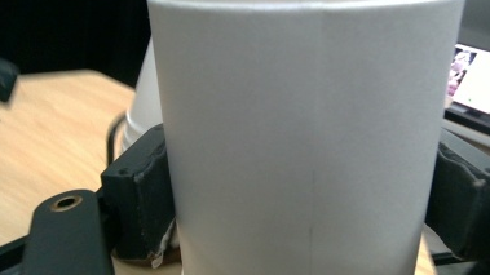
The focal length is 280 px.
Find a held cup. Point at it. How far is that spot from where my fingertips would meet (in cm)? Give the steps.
Where the fingertips would meet: pixel (291, 136), depth: about 11.2 cm
Held cup: pixel (307, 133), depth: about 4.9 cm
Forward = object depth - fingertip depth = 4.9 - 11.2 = -6.3 cm
Right of the fingertips: about -0.2 cm
Down from the fingertips: about -0.4 cm
Straight-line distance = sqrt(forward^2 + right^2 + down^2) = sqrt((-6.3)^2 + (-0.2)^2 + (-0.4)^2) = 6.3 cm
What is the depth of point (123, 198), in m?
0.064
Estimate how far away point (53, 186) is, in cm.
32.6
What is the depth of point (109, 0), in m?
1.321
